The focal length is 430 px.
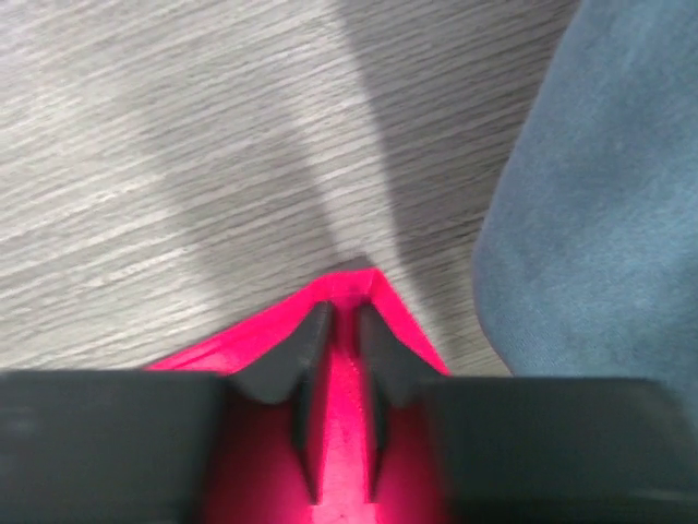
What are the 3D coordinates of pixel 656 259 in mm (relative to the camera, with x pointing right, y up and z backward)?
(45, 0, -63)

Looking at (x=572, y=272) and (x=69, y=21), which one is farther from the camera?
(x=69, y=21)

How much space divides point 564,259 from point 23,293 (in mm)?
171

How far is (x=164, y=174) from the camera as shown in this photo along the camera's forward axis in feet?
0.469

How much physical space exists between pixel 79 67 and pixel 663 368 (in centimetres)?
17.3

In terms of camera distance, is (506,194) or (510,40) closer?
(506,194)

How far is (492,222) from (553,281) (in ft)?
0.064

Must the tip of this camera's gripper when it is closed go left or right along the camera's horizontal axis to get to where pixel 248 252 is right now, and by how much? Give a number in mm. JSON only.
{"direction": "left", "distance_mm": 33}

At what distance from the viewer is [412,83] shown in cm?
13.9

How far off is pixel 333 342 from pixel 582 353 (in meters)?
0.084

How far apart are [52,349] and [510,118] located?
0.180 m

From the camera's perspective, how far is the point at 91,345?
6.02 inches

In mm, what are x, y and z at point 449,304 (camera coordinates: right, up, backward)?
(35, -15, -153)

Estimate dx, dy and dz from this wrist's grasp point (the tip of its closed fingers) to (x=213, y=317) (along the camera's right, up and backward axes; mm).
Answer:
(-46, -2, -3)

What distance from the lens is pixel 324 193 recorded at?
145mm

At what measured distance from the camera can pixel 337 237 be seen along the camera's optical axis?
148mm

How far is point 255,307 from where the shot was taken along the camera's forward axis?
15.2 centimetres

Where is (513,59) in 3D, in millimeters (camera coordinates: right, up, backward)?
(53, 66, -138)

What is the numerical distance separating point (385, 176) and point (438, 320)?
55mm

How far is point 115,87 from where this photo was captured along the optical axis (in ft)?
0.451

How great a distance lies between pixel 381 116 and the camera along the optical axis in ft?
0.462

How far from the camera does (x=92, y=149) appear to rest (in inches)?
5.55

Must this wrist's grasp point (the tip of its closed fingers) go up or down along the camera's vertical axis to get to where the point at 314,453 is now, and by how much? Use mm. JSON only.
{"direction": "down", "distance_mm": 23}

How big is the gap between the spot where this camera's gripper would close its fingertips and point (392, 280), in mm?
21

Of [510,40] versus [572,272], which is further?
[510,40]
